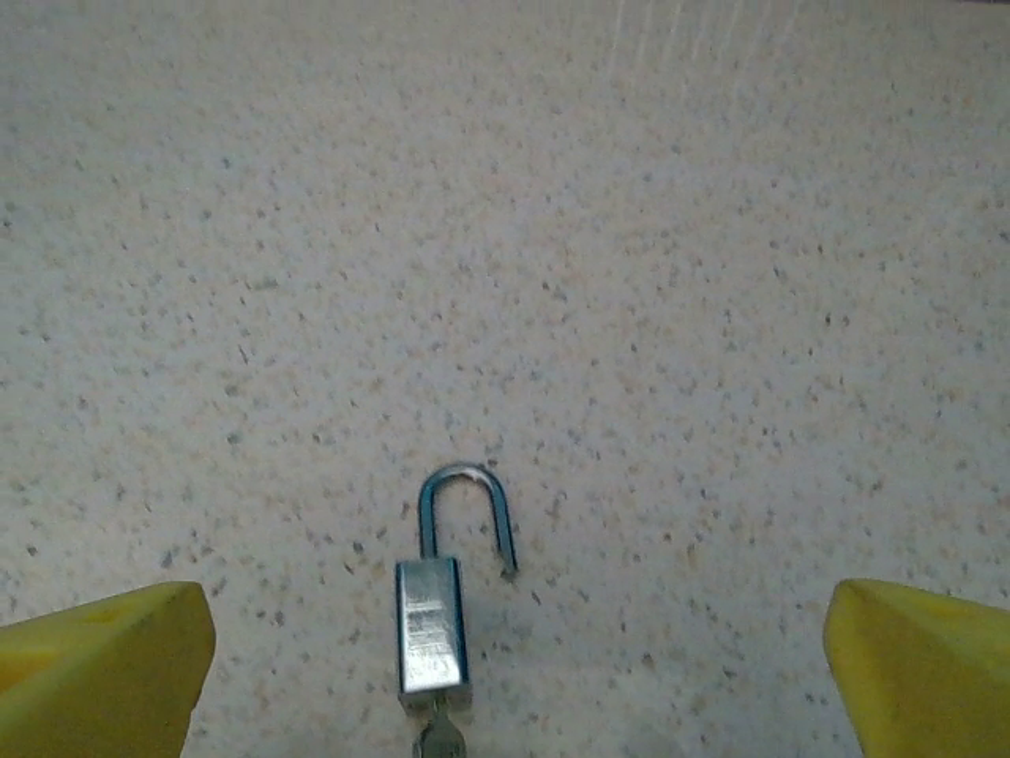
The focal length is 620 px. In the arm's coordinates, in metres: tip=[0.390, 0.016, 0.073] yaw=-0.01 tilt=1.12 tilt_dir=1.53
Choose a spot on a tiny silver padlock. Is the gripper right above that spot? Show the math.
Tiny silver padlock: at (430, 591)
Spot straight below the gripper: (498, 699)
Gap right in the image ≈ -0.015 m
Gap up in the image ≈ 0.015 m
Image right, in the arm's axes = (cos(yaw), sin(yaw)) = (cos(-0.01), sin(-0.01)) = (1.000, -0.010)
Image up, in the arm's axes = (-sin(yaw), cos(yaw)) = (0.010, 1.000)
Move = gap right · image right + gap up · image up = -0.015 · (1.000, -0.010) + 0.015 · (0.010, 1.000) = (-0.015, 0.015) m
Target = tip + move = (0.390, 0.016) + (-0.015, 0.015) = (0.375, 0.031) m
Length of the move = √((-0.015)² + 0.015²) = 0.021 m
Lined up (within 0.02 m)? 0.021 ≥ 0.02, so no
